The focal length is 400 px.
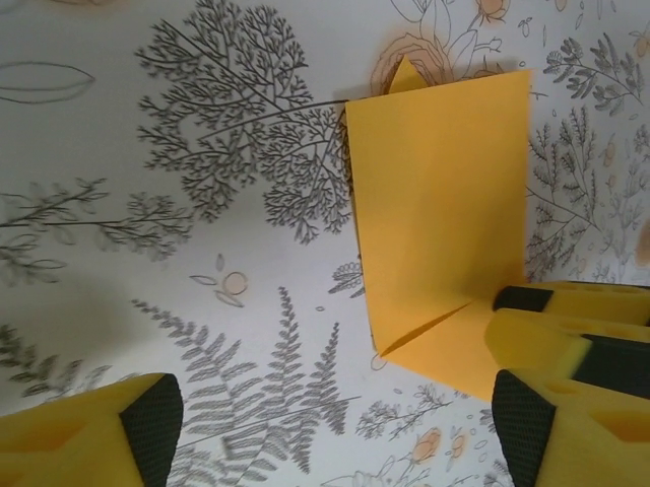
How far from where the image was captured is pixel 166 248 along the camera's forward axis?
0.107 meters

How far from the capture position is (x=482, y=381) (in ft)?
0.653

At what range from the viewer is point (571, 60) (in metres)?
0.190

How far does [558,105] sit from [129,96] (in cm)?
19.0

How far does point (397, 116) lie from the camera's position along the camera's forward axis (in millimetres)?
137

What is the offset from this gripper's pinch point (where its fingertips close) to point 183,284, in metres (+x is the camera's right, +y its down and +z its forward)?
(-0.043, -0.023, 0.018)

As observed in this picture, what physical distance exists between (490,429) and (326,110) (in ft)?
0.658

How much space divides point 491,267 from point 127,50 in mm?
165

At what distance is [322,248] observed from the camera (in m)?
0.134

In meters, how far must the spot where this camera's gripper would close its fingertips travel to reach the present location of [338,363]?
0.057

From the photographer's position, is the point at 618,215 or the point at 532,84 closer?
the point at 532,84

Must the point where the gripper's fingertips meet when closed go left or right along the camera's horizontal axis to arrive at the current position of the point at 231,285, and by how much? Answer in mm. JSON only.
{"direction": "left", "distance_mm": 31}

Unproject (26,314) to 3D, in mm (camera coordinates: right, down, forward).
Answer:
(-71, 17, 93)

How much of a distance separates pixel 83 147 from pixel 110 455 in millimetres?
67

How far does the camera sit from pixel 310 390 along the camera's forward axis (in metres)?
0.145

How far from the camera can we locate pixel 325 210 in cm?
13.2

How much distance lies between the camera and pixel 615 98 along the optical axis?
0.726 ft

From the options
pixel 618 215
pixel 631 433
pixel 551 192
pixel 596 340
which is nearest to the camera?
pixel 631 433

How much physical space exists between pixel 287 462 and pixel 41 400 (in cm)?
8.6

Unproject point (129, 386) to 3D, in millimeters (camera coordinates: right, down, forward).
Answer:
(-42, 30, 83)

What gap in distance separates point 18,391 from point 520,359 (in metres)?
0.150

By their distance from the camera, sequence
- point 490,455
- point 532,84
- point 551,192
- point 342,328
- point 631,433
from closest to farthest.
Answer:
point 631,433 < point 342,328 < point 532,84 < point 551,192 < point 490,455

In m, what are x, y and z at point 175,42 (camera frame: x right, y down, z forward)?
(-0.038, -0.050, 0.098)

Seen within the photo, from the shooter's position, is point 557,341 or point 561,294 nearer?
point 557,341

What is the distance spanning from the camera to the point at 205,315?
0.117 m

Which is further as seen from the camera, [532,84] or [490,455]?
[490,455]

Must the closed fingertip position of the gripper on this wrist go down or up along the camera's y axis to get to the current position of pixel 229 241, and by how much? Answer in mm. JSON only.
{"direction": "up", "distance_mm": 35}
